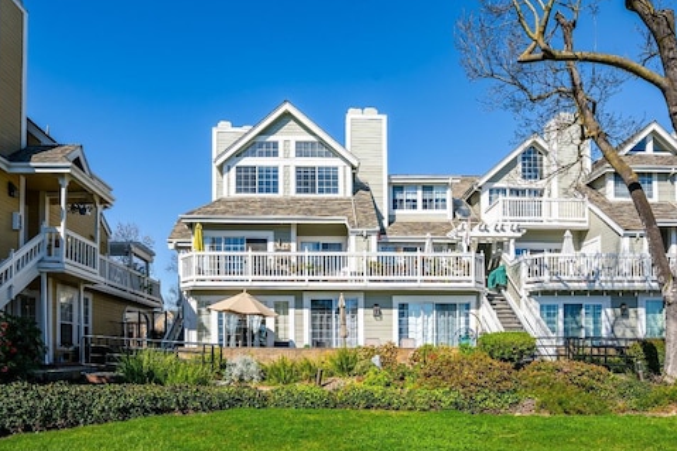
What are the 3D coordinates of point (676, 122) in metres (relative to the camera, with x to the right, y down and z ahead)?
(7.65, -2.34, 16.86)

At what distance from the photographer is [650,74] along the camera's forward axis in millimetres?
17020

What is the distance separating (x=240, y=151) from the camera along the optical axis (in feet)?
91.8

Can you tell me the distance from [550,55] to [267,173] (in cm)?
1357

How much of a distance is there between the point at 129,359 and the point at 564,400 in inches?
362

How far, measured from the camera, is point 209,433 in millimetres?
10918

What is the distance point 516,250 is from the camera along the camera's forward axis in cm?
2988

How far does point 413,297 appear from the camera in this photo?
83.4 feet

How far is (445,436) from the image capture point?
1094 centimetres

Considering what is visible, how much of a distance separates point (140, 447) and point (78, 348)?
46.2ft

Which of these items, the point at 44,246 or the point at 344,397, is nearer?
the point at 344,397

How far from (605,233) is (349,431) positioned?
20.6 metres

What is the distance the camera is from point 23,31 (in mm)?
21411

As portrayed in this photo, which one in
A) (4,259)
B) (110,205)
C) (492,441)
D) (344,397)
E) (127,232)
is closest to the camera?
(492,441)

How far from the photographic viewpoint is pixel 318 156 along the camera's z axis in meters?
28.4

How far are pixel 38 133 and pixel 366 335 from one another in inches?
487

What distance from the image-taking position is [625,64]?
17160 millimetres

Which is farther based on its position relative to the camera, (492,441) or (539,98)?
(539,98)

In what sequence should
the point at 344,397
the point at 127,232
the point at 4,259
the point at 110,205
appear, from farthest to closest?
the point at 127,232 → the point at 110,205 → the point at 4,259 → the point at 344,397

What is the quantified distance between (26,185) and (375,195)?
13.7 meters

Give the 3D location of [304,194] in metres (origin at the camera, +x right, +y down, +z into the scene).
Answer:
(-1.29, -1.19, 28.29)

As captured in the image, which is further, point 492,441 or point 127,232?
point 127,232

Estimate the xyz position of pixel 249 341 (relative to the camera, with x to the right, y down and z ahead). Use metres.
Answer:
(-2.96, 3.84, 24.81)
